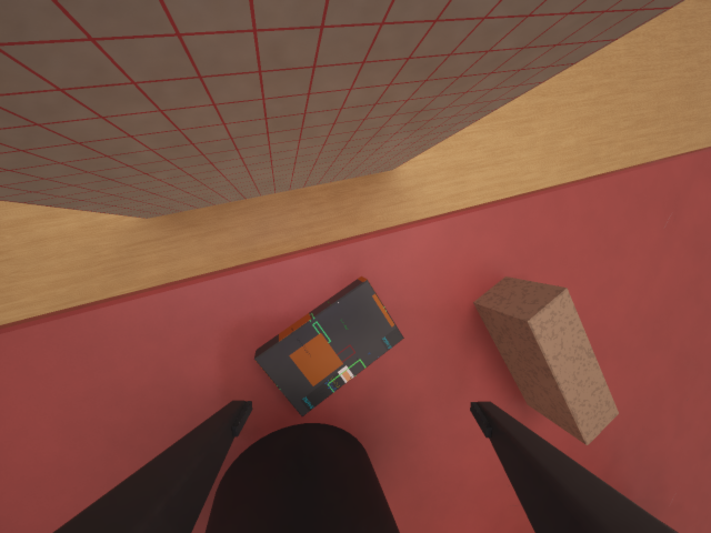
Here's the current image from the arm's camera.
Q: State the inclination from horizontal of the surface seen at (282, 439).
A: 89°
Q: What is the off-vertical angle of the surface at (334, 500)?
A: 0°
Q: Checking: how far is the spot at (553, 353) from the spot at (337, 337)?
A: 122 millimetres
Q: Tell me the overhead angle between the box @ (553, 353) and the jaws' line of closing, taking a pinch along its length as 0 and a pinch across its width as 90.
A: 57°
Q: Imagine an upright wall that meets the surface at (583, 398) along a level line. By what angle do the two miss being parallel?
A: 90°
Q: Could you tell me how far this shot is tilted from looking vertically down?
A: 17°
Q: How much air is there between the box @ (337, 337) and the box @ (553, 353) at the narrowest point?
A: 59 millimetres
